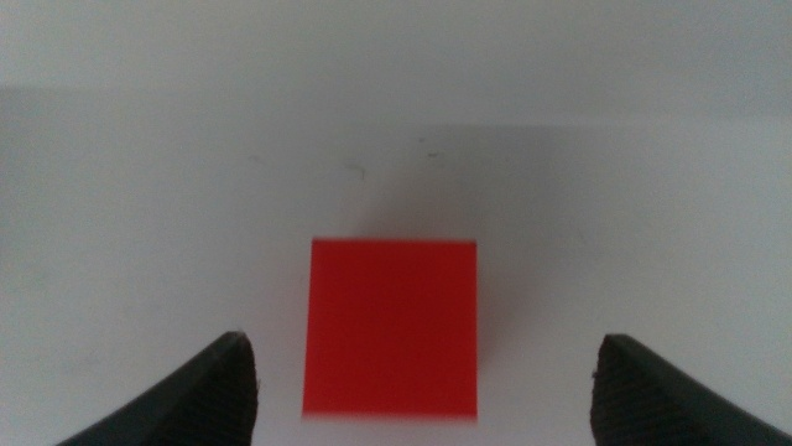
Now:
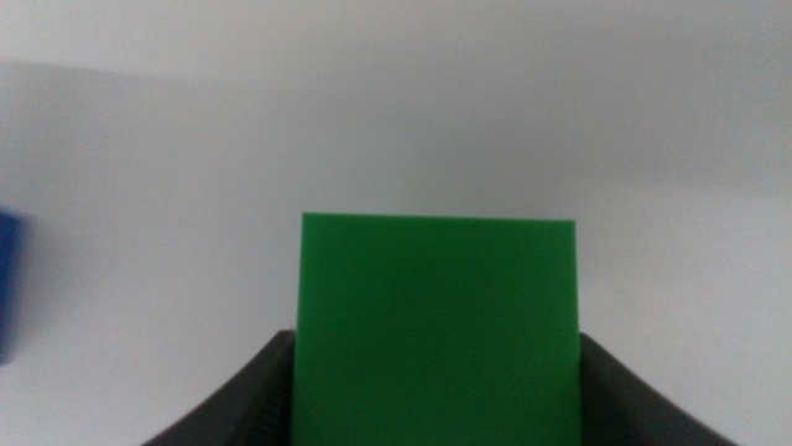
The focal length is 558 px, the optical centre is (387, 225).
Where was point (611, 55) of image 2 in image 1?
[71, 34]
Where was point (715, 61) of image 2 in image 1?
[179, 30]
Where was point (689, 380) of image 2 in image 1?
[106, 349]
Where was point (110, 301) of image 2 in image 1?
out of view
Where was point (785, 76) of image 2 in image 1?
[254, 38]
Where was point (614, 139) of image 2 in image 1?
[63, 118]
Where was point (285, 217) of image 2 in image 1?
out of view
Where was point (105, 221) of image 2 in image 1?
out of view
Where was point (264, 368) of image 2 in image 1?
on the gripper
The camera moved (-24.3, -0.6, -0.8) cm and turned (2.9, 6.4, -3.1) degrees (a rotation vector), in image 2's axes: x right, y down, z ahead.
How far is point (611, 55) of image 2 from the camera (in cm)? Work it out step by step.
Same point in image 1: (71, 34)
Lens distortion: small
Corrected for the turn = (71, 34) rotated by (-2.9, -6.4, 3.1) degrees = (0, 33)
Disparity in x = 0 - 611 = -611 px
Pixels from centre = 0 - 387 = -387 px
Depth = (focal length * move right - pixels from centre * move ahead) / disparity = (558 * (-24.3) - (-387) * (-0.8)) / (-611) = (-13559.4 - 309.6) / (-611) = -13869 / (-611) = 22.7 cm
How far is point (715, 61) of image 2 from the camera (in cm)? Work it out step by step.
Same point in image 1: (179, 30)
Lens distortion: small
Corrected for the turn = (179, 30) rotated by (-2.9, -6.4, 3.1) degrees = (120, 40)
Disparity in x = 120 - 715 = -595 px
Pixels from centre = 120 - 387 = -267 px
Depth = (focal length * move right - pixels from centre * move ahead) / disparity = (558 * (-24.3) - (-267) * (-0.8)) / (-595) = (-13559.4 - 213.6) / (-595) = -13773 / (-595) = 23.1 cm
